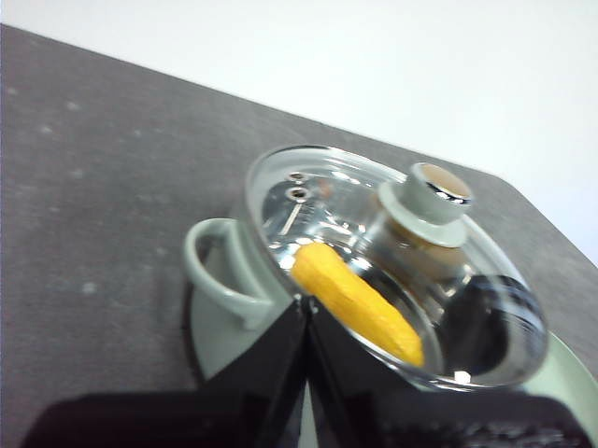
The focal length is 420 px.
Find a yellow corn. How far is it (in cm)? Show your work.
Position in the image: (355, 301)
Edge pixels: (298, 250), (420, 364)
Apparent size = √((420 − 298)² + (364 − 250)²) = 167 px
Real size ≈ 12.8 cm
Depth = focal length × real size / apparent size = 420 × 12.8 / 167 = 32.2 cm
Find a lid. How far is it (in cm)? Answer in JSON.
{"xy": [402, 271], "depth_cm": 38.6}
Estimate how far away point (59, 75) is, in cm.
56.3
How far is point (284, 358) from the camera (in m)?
0.09
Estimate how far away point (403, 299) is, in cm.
38.7
